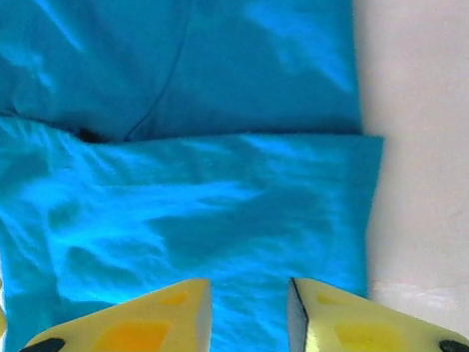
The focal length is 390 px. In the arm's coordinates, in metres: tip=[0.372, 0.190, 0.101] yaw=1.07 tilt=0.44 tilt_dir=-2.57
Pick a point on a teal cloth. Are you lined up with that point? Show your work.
Teal cloth: pixel (164, 138)
Where the gripper would land: (321, 195)
Offset right in the image ≈ -0.078 m
Offset up in the image ≈ 0.018 m
Image right, in the arm's axes = (cos(yaw), sin(yaw)) = (cos(1.07), sin(1.07)) = (0.480, 0.877)
Image up, in the arm's axes = (-sin(yaw), cos(yaw)) = (-0.877, 0.480)
Move = offset right × image right + offset up × image up = -0.078 × (0.480, 0.877) + 0.018 × (-0.877, 0.480) = (-0.053, -0.060) m
Target = tip + move = (0.372, 0.190) + (-0.053, -0.060) = (0.319, 0.130) m
Distance to move = √((-0.053)² + (-0.060)²) = 0.080 m
Lined up (within 0.02 m)? 0.080 ≥ 0.02, so no
